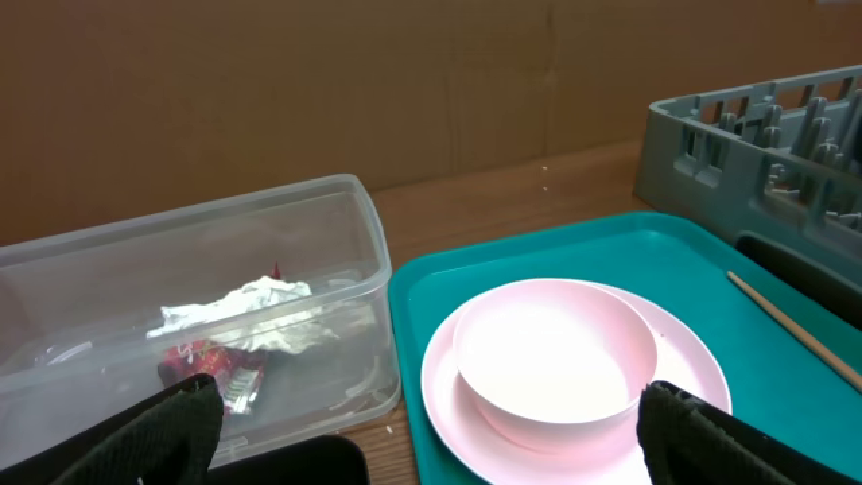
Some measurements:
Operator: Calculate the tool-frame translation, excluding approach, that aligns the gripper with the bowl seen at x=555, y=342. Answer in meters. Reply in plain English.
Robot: The sideways and vertical offset from the gripper's axis to the bowl seen at x=555, y=342 is 0.089 meters to the right and 0.130 meters down.
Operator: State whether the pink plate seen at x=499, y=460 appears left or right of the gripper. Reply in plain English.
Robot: Measured against the claw, the pink plate seen at x=499, y=460 lies right.
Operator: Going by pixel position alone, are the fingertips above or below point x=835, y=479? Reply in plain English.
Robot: The fingertips appear above point x=835, y=479 in the 2D image.
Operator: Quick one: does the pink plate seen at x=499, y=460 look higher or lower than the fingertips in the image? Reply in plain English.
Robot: In the image, the pink plate seen at x=499, y=460 appears lower than the fingertips.
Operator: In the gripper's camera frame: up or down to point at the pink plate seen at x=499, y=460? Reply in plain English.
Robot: To point straight at the pink plate seen at x=499, y=460, the robot's hand shifts in its camera picture down.
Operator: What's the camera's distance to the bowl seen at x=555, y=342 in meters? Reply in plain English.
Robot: The depth at the bowl seen at x=555, y=342 is 0.314 meters.
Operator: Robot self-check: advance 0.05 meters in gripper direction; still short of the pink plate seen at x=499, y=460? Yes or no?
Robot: yes
